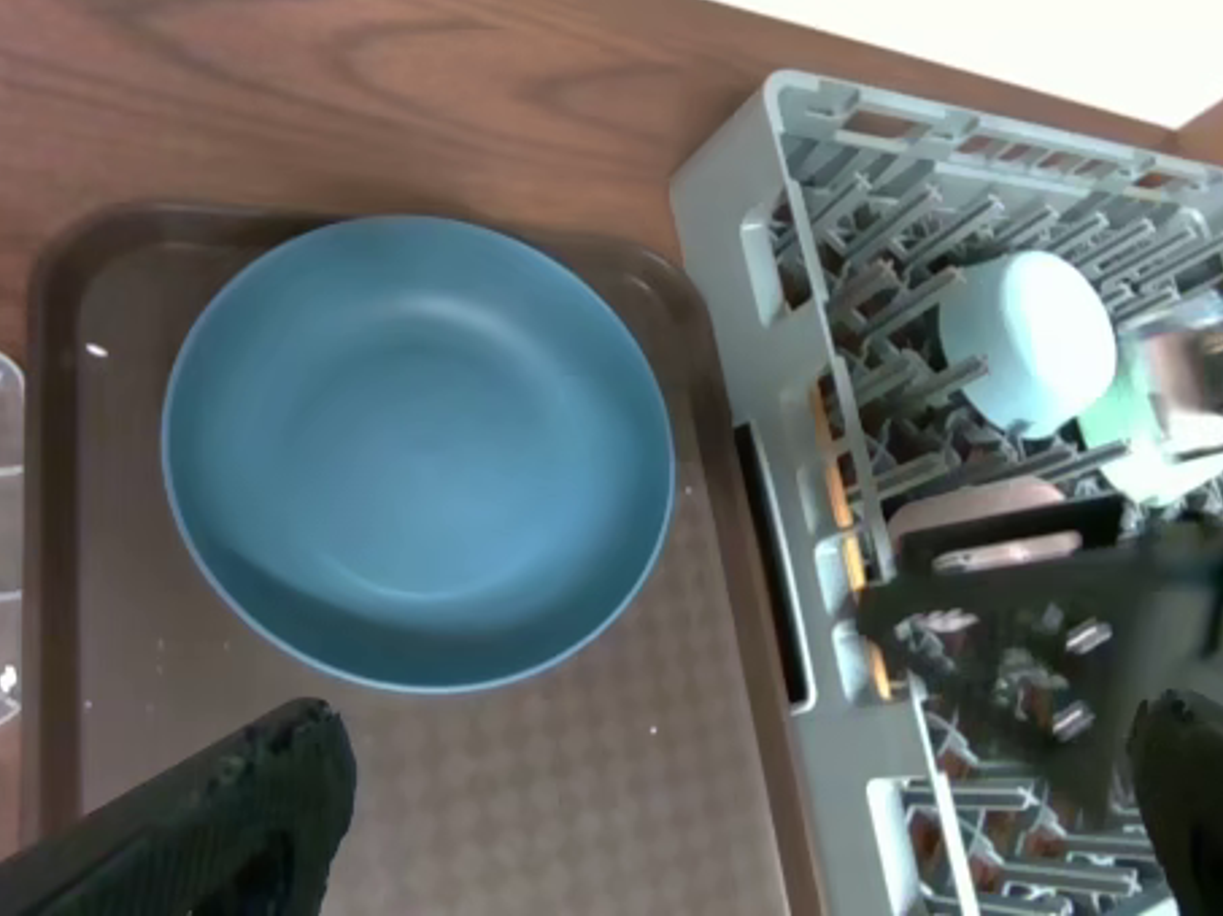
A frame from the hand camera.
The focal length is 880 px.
**Question:** Would a 100 mm slot accommodate the dark blue bowl widthwise?
**Answer:** no

**Question:** Say the depth of the brown tray. Use mm.
**Answer:** 389 mm

